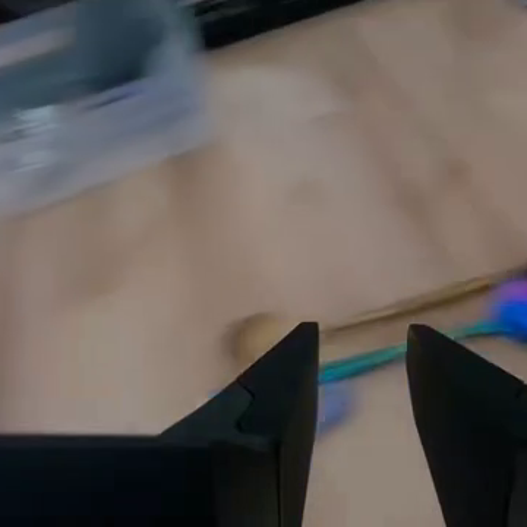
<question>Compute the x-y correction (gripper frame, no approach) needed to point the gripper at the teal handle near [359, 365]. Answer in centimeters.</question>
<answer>Move the gripper 0.5 cm to the right and 6.8 cm down.</answer>
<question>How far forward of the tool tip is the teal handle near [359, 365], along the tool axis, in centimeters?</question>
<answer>Looks like 10.4 cm.</answer>
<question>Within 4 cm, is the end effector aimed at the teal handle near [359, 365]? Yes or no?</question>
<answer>no</answer>
